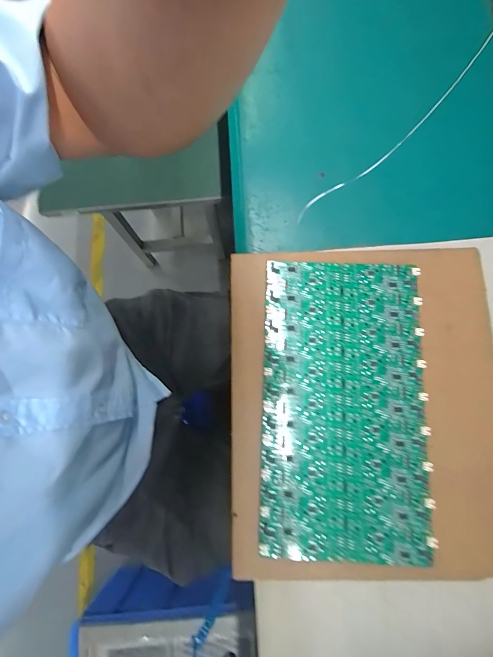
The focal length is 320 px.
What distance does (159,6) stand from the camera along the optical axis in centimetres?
9.9

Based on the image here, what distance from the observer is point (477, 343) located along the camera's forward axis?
0.971ft

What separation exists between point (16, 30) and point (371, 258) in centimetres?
29.7

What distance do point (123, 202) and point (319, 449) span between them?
60.4 cm

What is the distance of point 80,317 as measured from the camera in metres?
0.32

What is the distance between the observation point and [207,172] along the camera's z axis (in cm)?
62.1

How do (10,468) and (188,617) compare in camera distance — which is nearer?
(10,468)

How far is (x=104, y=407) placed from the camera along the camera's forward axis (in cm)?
33.7

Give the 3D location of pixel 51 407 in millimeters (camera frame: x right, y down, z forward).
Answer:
(-178, 72, 291)

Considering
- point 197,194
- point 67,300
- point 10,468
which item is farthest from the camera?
point 197,194

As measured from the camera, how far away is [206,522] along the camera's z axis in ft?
1.39

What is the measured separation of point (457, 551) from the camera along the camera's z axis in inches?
10.27

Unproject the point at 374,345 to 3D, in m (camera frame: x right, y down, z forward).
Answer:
(0.114, 0.015, 0.286)

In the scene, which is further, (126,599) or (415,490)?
(126,599)

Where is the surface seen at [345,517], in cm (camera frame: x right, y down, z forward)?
(8.1, 15.4, 26.1)

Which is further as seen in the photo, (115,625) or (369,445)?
(115,625)

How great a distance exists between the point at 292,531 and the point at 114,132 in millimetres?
316

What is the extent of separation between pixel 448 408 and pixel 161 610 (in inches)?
31.74

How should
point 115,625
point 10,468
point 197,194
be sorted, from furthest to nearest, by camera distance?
point 115,625, point 197,194, point 10,468

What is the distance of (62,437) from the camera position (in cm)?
29.6

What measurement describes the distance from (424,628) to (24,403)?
378 millimetres

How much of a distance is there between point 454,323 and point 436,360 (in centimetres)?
3.9

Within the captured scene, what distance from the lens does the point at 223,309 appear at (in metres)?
0.50
